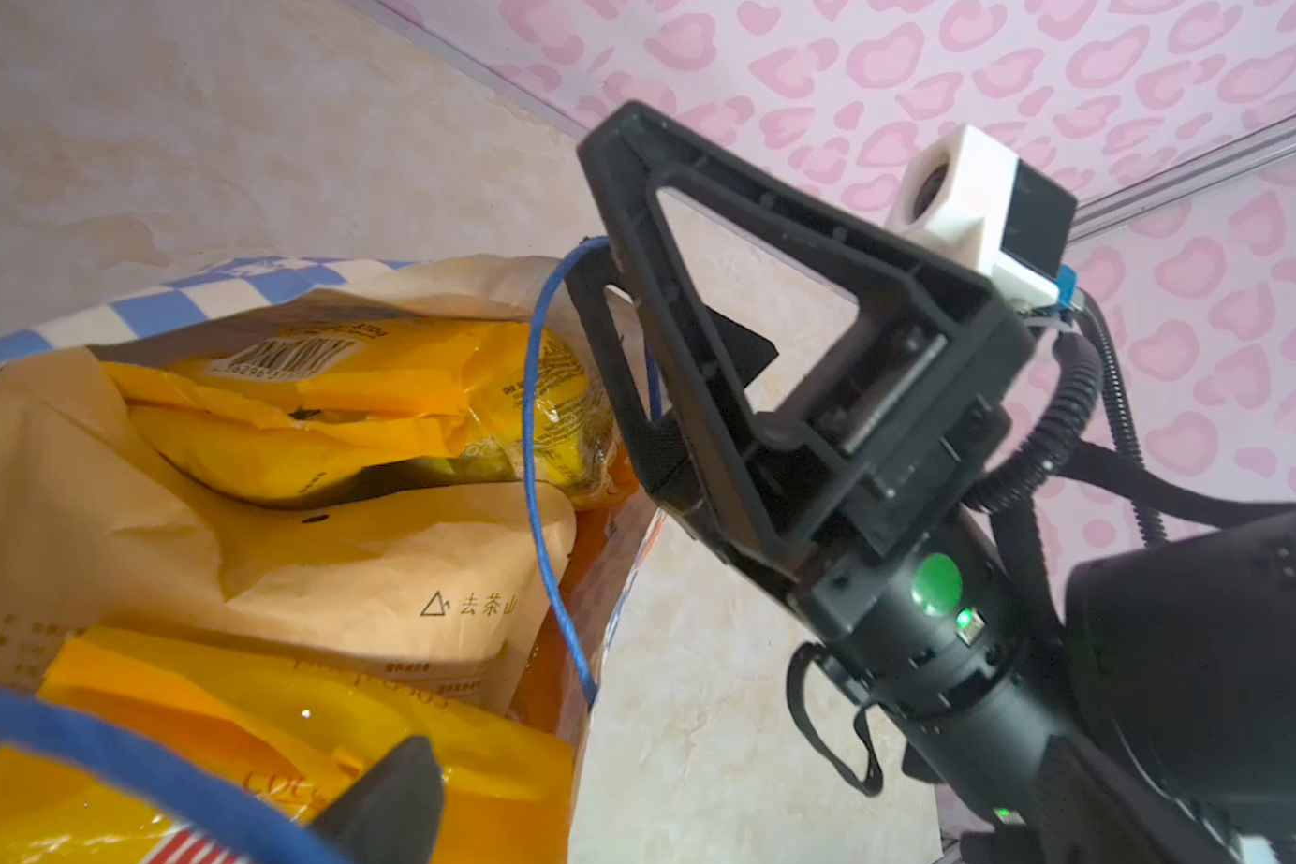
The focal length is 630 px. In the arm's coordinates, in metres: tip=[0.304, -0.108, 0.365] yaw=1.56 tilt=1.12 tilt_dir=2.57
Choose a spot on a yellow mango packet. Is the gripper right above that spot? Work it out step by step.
Yellow mango packet: pixel (281, 725)
Spot straight below the gripper: (190, 726)
Error right in the image ~ -0.024 m (measured in the arm's xy plane; from this camera angle, the point appears right of the landing spot)
Error up in the image ~ 0.005 m
Image right, in the arm's axes = (cos(yaw), sin(yaw)) = (cos(1.56), sin(1.56)) = (0.011, 1.000)
Image up, in the arm's axes = (-sin(yaw), cos(yaw)) = (-1.000, 0.011)
Move = error right * image right + error up * image up = -0.024 * (0.011, 1.000) + 0.005 * (-1.000, 0.011) = (-0.005, -0.024) m
Goal = tip + move = (0.304, -0.108) + (-0.005, -0.024) = (0.299, -0.132) m
Distance to move = sqrt((-0.005)**2 + (-0.024)**2) = 0.025 m
Lined up (within 0.02 m)? 0.025 >= 0.02, so no
